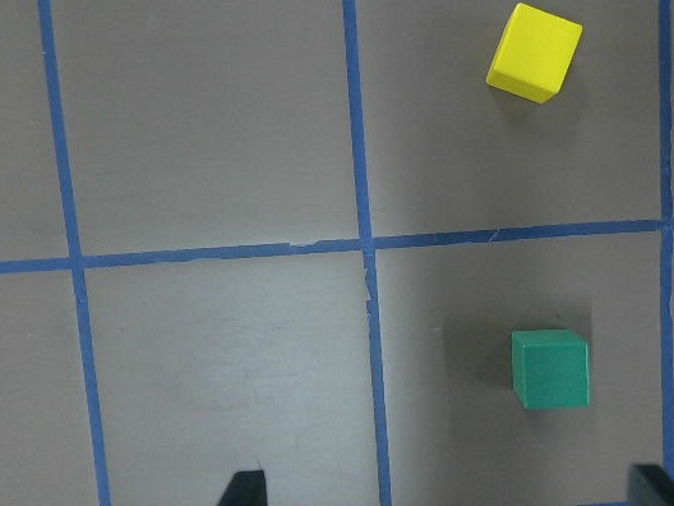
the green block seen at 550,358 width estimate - 0.057 m
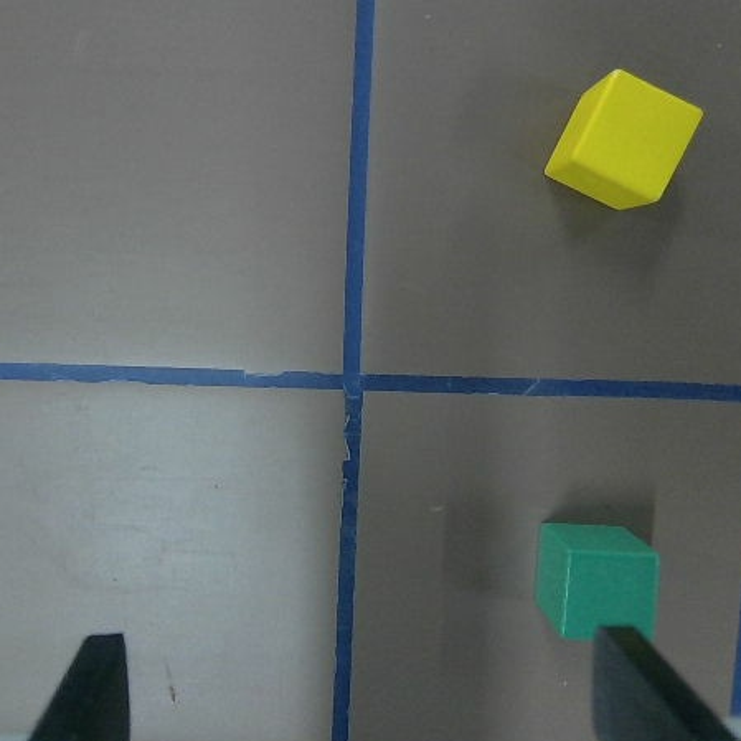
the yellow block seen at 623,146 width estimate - 0.061 m
